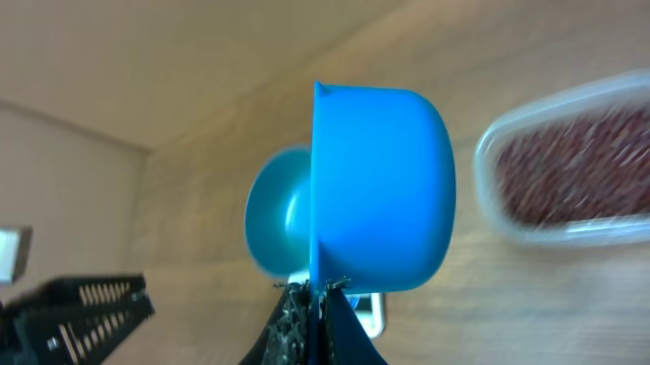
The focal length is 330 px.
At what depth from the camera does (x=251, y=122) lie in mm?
702

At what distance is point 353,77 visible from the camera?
0.535 metres

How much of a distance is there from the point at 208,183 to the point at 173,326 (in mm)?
324

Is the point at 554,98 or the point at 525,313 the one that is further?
the point at 554,98

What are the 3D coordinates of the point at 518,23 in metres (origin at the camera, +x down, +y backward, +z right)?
(-0.183, -0.380, 0.228)

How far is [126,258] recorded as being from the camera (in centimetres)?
96.9

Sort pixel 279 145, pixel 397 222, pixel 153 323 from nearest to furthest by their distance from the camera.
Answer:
pixel 397 222, pixel 279 145, pixel 153 323

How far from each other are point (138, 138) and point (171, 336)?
551 millimetres

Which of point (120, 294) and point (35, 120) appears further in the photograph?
point (35, 120)

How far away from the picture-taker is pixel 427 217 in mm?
94

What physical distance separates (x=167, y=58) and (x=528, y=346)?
712mm

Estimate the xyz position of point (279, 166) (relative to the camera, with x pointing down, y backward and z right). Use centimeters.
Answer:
(-2.0, -46.2, -5.9)

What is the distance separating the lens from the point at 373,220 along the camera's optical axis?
9.3 centimetres

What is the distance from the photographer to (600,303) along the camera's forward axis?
278 millimetres

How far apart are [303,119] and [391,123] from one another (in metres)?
0.506

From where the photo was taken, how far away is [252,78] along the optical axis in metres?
0.688

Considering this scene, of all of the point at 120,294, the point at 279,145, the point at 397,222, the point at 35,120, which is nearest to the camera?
the point at 397,222

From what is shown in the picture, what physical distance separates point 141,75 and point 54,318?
1.937 ft

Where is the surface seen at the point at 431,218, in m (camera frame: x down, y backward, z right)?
(0.011, -0.094, 0.031)

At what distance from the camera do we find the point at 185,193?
2.710 ft

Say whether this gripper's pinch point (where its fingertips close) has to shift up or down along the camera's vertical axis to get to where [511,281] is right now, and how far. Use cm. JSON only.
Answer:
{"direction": "down", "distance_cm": 6.5}

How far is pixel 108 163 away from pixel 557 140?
1.079 metres

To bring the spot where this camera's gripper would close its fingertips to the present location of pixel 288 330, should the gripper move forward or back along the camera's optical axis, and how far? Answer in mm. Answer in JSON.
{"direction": "back", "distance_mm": 29}

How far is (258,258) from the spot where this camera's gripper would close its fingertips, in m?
0.358

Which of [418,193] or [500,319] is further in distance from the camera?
[500,319]

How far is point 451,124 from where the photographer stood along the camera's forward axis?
406 millimetres

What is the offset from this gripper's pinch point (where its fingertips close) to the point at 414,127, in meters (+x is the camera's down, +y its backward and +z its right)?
(-0.051, -0.006, 0.028)
